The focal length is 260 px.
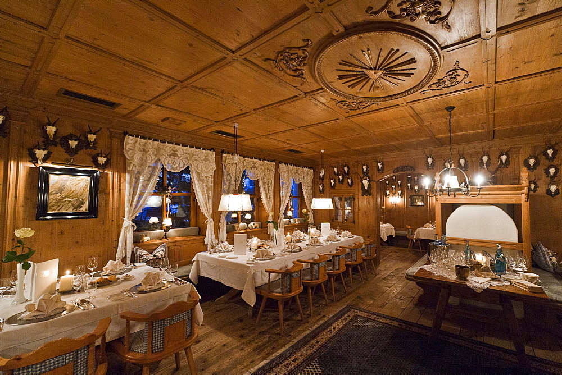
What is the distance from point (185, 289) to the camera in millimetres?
2467

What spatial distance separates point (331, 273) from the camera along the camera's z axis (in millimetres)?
4328

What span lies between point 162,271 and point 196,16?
2.44m

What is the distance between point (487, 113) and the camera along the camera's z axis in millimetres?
3773

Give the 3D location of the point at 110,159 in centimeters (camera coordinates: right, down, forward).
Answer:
(-267, -45, 406)

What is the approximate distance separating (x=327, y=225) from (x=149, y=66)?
451cm

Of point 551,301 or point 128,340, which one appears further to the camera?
point 551,301

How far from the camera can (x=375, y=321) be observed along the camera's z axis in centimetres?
353

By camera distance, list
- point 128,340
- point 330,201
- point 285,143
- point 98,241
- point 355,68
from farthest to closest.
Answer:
point 285,143
point 330,201
point 98,241
point 355,68
point 128,340

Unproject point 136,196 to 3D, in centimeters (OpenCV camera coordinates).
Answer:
(-240, 14, 429)

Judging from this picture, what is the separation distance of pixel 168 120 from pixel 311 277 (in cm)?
331

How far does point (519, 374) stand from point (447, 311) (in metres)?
0.73

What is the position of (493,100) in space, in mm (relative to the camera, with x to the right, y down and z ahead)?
(2720, -1113, 3312)

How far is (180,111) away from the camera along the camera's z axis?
3756 mm

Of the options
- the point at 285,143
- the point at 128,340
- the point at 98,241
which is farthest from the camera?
the point at 285,143

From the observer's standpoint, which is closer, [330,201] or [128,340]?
[128,340]

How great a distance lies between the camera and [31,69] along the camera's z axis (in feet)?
8.41

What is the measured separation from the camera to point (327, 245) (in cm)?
503

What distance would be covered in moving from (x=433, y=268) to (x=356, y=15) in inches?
122

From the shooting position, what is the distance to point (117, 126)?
4.10 m

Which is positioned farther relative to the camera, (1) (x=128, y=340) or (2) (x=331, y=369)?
(2) (x=331, y=369)

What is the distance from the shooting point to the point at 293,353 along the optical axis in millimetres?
2773

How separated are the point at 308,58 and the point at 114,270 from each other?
9.68 feet
